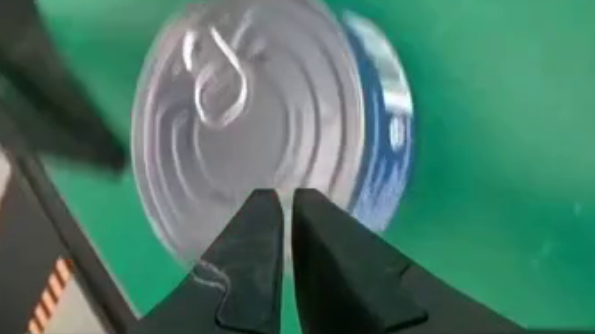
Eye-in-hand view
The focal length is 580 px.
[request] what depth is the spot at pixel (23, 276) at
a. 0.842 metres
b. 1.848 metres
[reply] b.
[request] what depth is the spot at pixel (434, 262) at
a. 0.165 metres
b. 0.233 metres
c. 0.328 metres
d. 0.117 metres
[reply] a.
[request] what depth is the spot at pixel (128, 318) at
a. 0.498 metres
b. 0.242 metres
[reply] b.
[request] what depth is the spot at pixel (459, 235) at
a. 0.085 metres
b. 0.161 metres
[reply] b.
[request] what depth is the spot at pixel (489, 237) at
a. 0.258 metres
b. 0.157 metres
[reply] b.
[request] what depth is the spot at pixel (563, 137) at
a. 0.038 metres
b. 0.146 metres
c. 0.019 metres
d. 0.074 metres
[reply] b.
